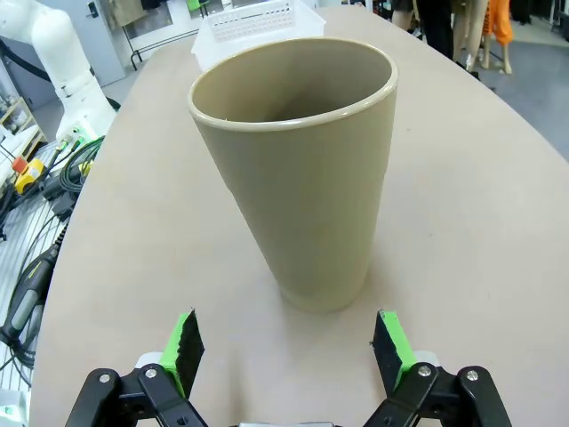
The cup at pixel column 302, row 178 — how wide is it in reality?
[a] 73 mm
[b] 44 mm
[a] 73 mm
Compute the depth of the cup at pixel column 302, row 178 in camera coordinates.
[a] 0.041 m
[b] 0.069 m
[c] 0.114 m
[c] 0.114 m
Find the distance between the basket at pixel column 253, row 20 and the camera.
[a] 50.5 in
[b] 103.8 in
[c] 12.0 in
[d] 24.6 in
[d] 24.6 in
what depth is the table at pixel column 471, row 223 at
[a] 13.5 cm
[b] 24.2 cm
[b] 24.2 cm
